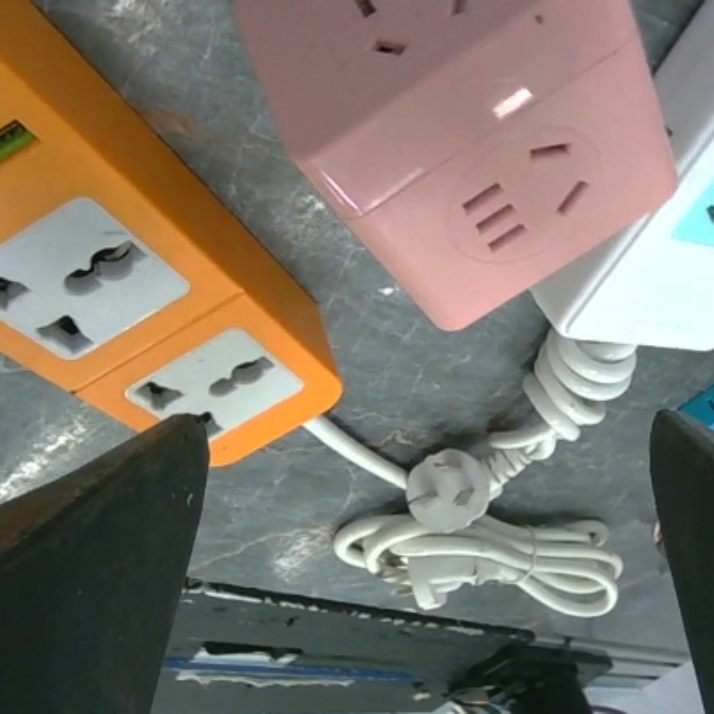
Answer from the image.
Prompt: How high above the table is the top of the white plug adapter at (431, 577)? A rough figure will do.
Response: 4 cm

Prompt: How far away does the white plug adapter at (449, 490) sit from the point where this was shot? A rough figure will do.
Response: 30 cm

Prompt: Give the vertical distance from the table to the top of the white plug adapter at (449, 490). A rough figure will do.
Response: 3 cm

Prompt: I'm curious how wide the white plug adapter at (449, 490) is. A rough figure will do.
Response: 3 cm

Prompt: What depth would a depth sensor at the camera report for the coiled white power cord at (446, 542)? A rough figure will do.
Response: 33 cm

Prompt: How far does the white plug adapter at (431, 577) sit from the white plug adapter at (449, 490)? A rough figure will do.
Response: 6 cm

